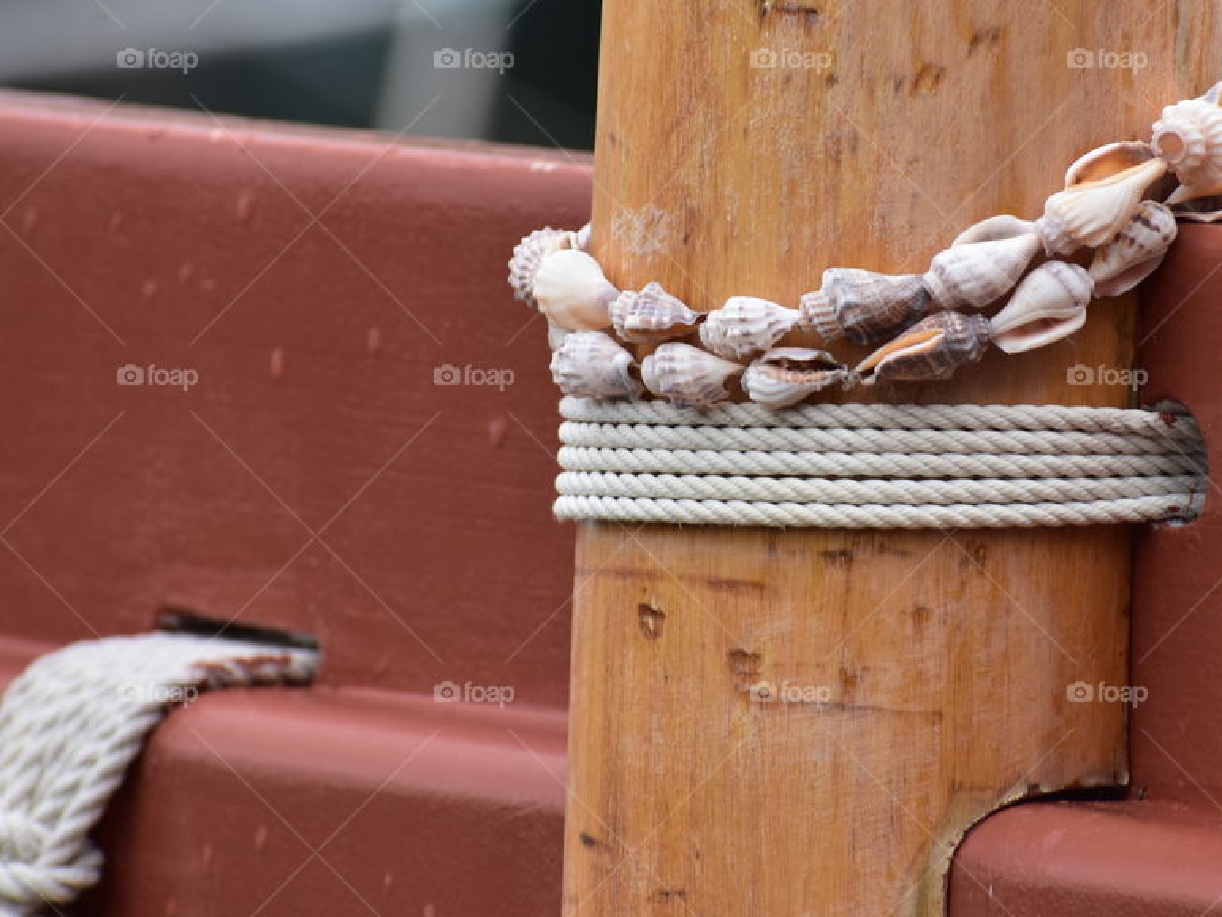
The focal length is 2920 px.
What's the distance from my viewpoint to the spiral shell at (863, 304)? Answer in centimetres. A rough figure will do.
45 centimetres

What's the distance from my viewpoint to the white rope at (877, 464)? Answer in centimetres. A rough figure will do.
46 centimetres

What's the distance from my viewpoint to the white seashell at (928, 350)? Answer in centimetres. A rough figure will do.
45 centimetres

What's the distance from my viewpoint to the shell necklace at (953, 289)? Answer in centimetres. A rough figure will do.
45 centimetres

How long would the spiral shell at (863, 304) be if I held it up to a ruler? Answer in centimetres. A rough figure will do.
2 centimetres

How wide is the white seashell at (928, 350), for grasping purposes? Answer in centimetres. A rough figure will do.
1 centimetre

